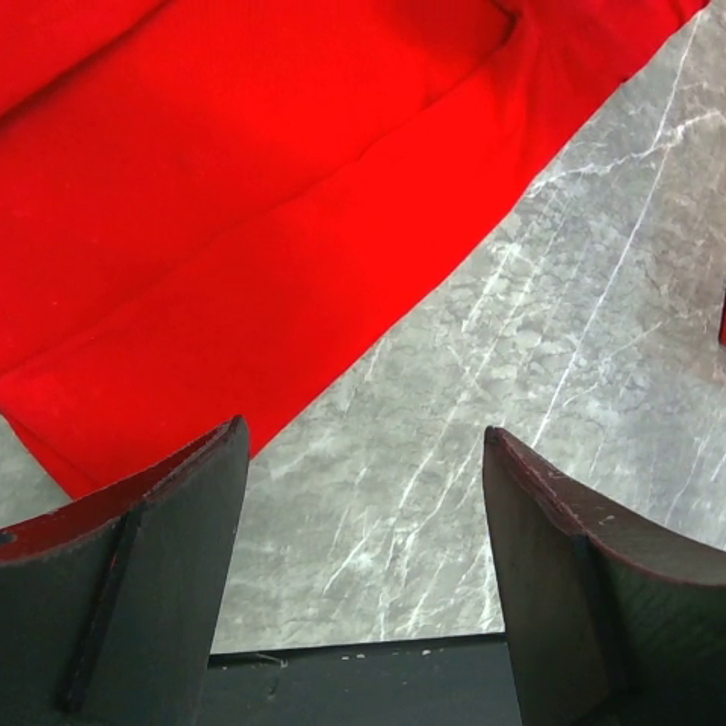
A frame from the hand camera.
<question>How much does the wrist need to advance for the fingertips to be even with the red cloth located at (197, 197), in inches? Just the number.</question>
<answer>5.8</answer>
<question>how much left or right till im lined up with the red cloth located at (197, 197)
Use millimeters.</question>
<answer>left: 82</answer>
